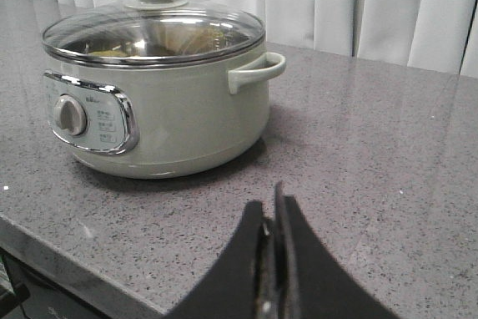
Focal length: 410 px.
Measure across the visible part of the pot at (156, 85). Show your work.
Real span ~ 24.7 cm
Edge pixels: (61, 140), (261, 21)
Span in the image = sqrt((261 - 61)**2 + (140 - 21)**2) = 233 px
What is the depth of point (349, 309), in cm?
6.5
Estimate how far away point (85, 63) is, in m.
0.368
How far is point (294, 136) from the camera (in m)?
0.528
